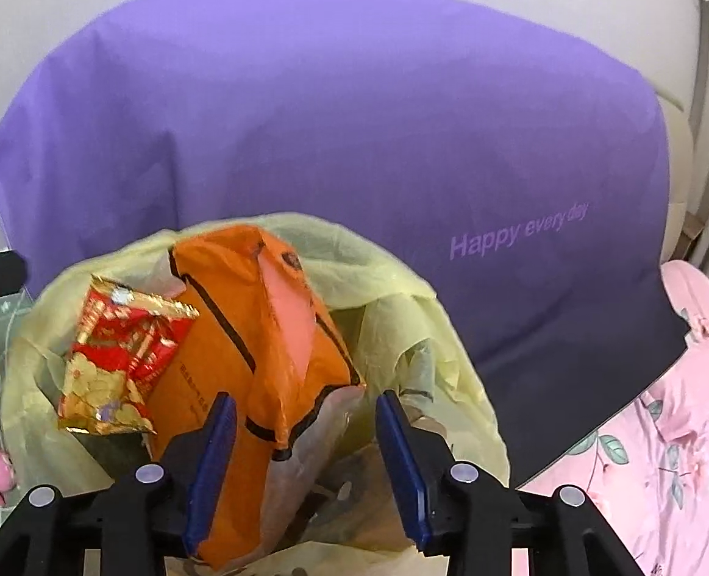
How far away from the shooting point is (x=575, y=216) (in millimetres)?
463

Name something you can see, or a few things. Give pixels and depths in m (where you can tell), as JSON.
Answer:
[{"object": "orange packet", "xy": [267, 349]}, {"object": "yellow trash bag", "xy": [433, 325], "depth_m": 0.167}, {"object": "red snack wrapper", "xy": [121, 356]}]

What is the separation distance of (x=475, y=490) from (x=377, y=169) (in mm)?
266

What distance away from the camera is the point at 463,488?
0.065 m

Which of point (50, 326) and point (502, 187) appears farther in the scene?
point (502, 187)

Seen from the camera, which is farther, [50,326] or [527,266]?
[527,266]

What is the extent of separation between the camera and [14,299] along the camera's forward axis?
10.73 inches

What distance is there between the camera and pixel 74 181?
24.1cm

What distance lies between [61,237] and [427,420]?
31.8 cm

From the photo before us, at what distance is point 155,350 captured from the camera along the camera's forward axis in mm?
150

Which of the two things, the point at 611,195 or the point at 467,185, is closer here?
the point at 467,185

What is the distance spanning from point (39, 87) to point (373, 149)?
0.969 feet

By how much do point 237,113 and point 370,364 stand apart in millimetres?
194

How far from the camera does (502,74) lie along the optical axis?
0.330 m

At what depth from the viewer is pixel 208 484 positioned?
6.6 centimetres

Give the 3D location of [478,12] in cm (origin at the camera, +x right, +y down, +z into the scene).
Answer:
(15.8, -32.3, 34.0)

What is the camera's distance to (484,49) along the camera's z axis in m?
0.320

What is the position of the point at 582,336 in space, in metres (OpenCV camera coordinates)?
(0.382, 0.074, 0.540)
